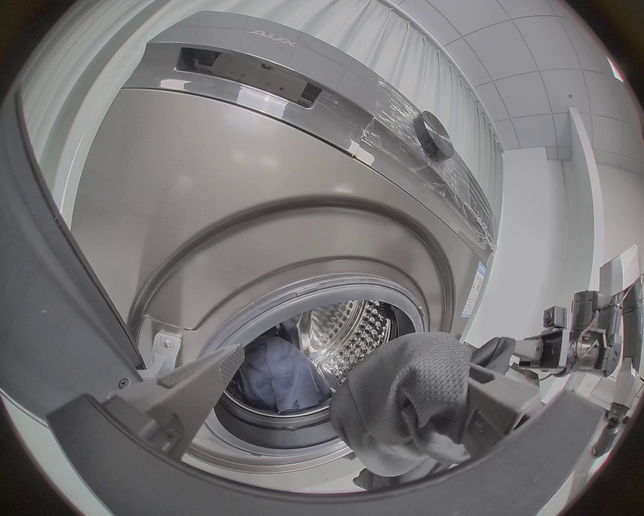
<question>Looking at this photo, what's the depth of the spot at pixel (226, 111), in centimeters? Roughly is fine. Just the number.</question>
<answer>9</answer>
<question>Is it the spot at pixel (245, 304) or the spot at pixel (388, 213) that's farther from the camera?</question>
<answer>spot at pixel (388, 213)</answer>
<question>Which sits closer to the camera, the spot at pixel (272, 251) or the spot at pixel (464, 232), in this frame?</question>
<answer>spot at pixel (272, 251)</answer>
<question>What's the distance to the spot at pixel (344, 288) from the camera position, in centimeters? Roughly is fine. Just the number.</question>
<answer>15</answer>
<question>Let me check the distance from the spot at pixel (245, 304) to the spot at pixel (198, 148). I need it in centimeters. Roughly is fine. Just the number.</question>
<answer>12</answer>
